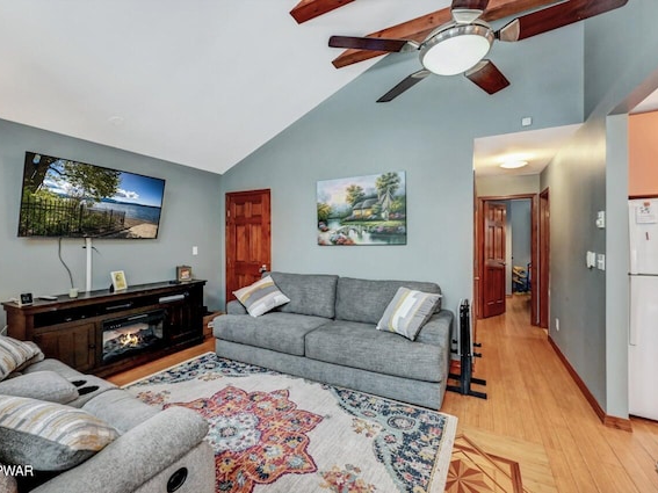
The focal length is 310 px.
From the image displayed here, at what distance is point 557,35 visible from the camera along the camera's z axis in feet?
9.40

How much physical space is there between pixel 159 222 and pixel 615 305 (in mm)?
4535

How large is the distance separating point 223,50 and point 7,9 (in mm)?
1436

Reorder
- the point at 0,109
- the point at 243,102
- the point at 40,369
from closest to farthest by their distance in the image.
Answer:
the point at 40,369, the point at 0,109, the point at 243,102

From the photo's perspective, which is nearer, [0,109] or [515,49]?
[0,109]

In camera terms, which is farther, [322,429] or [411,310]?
[411,310]

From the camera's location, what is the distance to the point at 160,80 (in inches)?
113

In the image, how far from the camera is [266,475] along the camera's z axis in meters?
1.70

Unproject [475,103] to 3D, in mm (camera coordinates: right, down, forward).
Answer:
(1445, -1416, 3141)

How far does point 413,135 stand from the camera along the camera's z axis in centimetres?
343

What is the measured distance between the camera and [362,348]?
103 inches

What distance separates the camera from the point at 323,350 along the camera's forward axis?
109 inches

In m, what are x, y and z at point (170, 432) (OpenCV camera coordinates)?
(-0.56, 0.65, 1.08)

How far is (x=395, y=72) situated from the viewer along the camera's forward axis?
3516 mm

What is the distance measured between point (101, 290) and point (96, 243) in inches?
20.5

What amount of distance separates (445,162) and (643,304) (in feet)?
6.30

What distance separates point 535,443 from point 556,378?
1.25 m

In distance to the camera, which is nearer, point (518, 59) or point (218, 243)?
point (518, 59)

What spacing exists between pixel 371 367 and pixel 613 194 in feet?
7.07

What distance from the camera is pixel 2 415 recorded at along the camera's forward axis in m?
0.92

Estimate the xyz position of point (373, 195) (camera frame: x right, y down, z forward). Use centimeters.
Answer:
(51, -59, 363)

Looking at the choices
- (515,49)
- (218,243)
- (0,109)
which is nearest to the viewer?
(0,109)

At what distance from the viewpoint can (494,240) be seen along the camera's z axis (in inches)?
223
